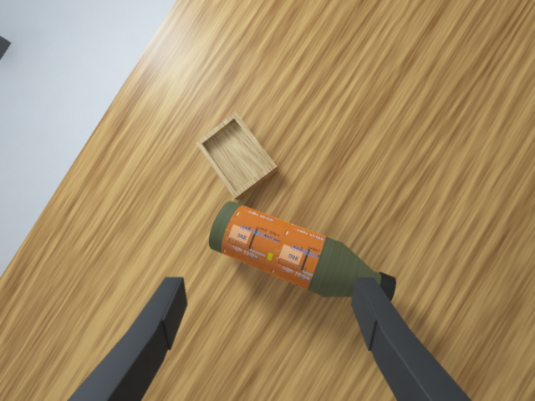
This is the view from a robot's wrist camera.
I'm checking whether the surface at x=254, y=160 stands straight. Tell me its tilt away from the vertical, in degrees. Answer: Approx. 90°
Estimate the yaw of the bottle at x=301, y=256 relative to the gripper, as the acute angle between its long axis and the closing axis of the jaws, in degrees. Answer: Approx. 21°
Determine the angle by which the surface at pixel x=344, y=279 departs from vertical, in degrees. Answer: Approx. 66°
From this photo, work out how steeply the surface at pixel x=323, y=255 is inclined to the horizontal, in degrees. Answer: Approx. 24°
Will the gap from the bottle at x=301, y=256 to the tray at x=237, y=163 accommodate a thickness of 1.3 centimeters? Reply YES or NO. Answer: NO
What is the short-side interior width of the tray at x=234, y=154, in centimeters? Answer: Approx. 5.1 centimeters
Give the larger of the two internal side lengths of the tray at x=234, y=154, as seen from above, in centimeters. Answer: Approx. 7.6 centimeters
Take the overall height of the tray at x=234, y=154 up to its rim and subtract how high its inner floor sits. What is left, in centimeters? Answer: Approx. 0.8 centimeters
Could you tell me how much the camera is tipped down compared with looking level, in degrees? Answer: Approx. 77°
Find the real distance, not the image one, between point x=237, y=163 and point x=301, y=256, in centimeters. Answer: Approx. 14.2 centimeters
